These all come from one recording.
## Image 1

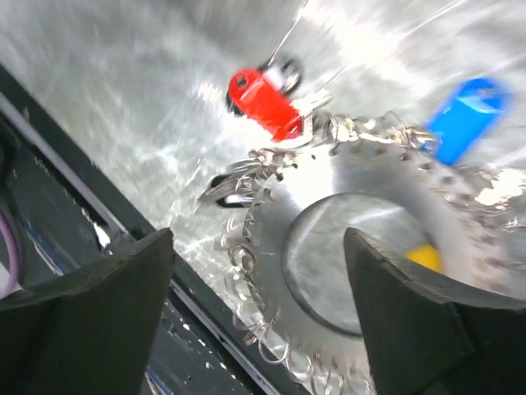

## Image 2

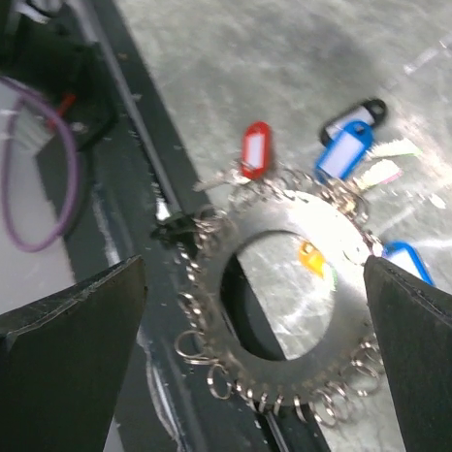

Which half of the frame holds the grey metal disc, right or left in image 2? Right.
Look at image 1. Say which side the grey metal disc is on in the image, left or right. Right.
